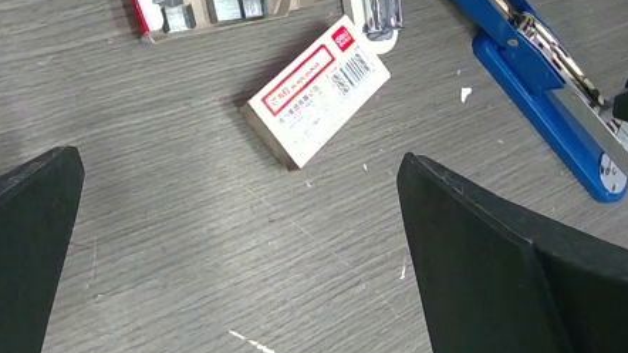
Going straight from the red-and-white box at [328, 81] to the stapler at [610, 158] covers 8 inches.
